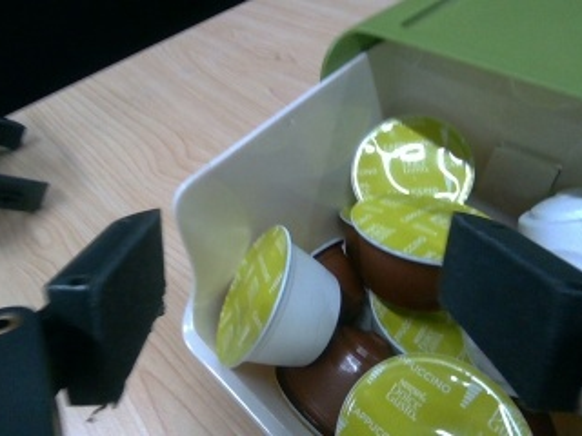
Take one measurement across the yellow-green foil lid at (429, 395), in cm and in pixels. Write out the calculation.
Physical span ≈ 4.5 cm
Opposite edges: (348, 395), (506, 395)
Span in the image = 506 - 348 = 158 px
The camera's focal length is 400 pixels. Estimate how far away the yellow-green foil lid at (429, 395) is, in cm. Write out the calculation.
Distance = focal length · physical span / span in the image = 400 · 4.5 / 158 = 11.4 cm
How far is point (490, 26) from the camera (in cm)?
14.7
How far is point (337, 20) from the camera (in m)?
0.446
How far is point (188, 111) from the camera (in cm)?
35.7
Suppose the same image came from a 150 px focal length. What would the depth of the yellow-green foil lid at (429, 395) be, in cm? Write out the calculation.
Distance = focal length · physical span / span in the image = 150 · 4.5 / 158 = 4.3 cm
